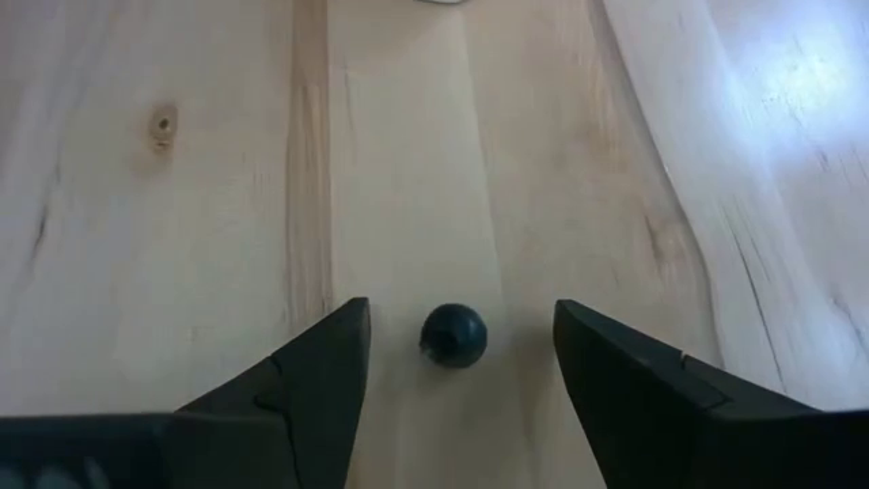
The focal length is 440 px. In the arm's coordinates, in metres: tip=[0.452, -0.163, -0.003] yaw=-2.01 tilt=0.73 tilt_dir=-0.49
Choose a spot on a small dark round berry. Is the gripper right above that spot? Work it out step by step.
Small dark round berry: at (452, 334)
Going straight down, the gripper lands at: (474, 319)
Gap right in the picture ~ -0.006 m
Gap up in the picture ~ -0.004 m
Picture right, in the arm's axes = (cos(yaw), sin(yaw)) = (cos(-2.01), sin(-2.01)) = (-0.425, -0.905)
Picture up, in the arm's axes = (-sin(yaw), cos(yaw)) = (0.905, -0.425)
Move = gap right * picture right + gap up * picture up = -0.006 * (-0.425, -0.905) + (-0.004) * (0.905, -0.425) = (-0.001, 0.007) m
New position = tip + move = (0.452, -0.163) + (-0.001, 0.007) = (0.451, -0.156) m
Length of the move = sqrt((-0.001)**2 + 0.007**2) = 0.007 m
Lined up (within 0.02 m)? 0.007 < 0.02, so yes
